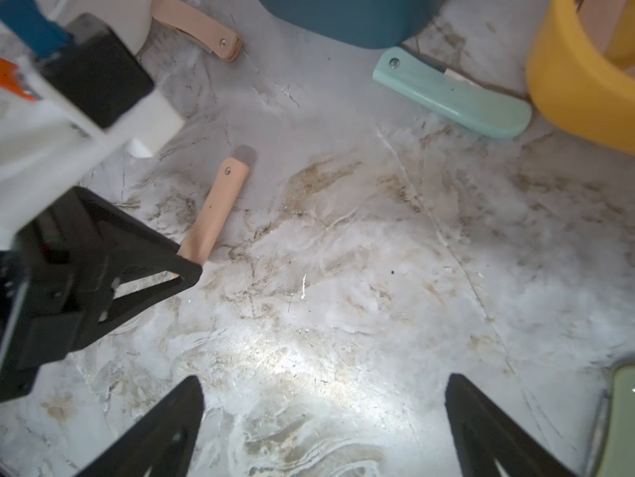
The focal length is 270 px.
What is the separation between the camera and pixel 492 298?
16.1 centimetres

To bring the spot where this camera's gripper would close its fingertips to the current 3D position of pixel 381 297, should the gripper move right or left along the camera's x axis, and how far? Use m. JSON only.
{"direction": "right", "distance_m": 0.041}

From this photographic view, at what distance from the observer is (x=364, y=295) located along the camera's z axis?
0.19 meters

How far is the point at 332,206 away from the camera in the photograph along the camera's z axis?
19.5cm

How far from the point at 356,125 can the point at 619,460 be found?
9.06 inches

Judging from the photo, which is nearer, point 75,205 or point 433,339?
point 75,205

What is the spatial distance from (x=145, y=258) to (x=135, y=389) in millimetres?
182

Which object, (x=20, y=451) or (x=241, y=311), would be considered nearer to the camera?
(x=241, y=311)

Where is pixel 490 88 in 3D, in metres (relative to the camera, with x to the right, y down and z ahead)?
(0.107, -0.086, 0.161)

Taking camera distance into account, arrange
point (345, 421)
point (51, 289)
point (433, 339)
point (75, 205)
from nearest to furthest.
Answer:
point (51, 289), point (75, 205), point (433, 339), point (345, 421)

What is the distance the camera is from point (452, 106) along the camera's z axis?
0.16 m

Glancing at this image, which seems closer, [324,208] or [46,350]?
[46,350]

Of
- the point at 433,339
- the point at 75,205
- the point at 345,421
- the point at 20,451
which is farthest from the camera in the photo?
the point at 20,451

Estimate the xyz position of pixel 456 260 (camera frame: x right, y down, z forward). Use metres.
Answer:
(0.089, 0.013, 0.167)

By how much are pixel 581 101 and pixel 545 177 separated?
0.162ft

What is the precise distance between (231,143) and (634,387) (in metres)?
0.29

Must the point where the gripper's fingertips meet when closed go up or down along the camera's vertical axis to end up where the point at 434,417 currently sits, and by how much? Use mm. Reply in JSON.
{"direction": "down", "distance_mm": 59}

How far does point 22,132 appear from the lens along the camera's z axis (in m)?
0.12

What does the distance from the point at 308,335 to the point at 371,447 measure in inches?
3.27

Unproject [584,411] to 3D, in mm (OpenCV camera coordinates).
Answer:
(151, 91, 146)

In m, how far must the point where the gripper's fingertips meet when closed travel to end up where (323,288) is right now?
0.10

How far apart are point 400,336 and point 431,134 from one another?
0.13m

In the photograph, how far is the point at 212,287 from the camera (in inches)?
9.08

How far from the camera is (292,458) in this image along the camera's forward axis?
20.6cm

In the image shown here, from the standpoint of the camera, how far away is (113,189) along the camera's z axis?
270mm

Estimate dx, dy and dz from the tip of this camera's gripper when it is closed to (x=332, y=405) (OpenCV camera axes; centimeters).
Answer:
(0.8, 6.3, 10.0)

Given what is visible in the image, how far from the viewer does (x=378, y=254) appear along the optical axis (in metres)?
0.18
